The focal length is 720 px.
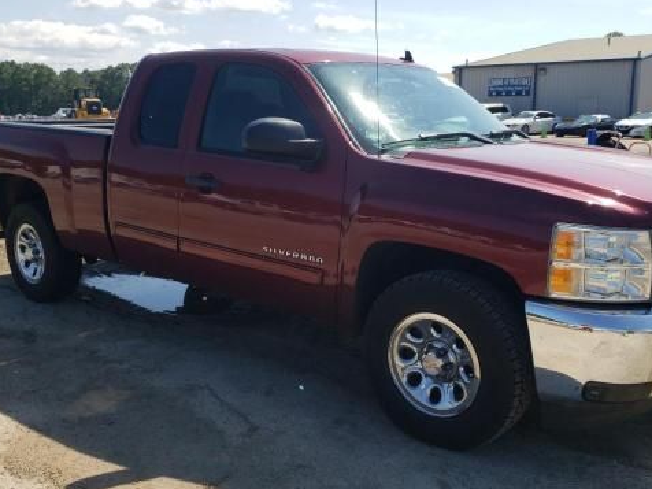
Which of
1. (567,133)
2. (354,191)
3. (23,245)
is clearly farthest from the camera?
(567,133)

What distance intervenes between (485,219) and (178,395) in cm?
212

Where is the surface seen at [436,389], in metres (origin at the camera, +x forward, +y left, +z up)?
(3.58, -0.55, -0.72)

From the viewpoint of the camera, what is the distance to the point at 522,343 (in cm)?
326

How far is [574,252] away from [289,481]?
163cm

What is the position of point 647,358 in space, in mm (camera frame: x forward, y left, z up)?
(3000, -1348, -477)

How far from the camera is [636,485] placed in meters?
3.24

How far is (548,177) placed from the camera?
10.8ft

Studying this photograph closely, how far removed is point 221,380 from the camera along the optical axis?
4453mm

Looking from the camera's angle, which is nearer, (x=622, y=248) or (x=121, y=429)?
(x=622, y=248)

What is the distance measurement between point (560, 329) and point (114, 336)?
336 centimetres

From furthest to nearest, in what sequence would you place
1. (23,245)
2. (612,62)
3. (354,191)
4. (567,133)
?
1. (612,62)
2. (567,133)
3. (23,245)
4. (354,191)

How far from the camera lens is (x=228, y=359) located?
4797 millimetres

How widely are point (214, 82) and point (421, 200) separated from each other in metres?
1.77

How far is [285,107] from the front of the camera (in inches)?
163

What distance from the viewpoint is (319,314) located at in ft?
13.2

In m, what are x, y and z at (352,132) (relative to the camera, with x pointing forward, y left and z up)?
(3.83, -0.14, 0.60)

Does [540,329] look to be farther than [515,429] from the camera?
No

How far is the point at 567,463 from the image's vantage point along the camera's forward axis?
3.45 m

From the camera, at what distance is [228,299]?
19.9ft

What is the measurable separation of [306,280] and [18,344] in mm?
2366

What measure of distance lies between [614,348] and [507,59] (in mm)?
51833
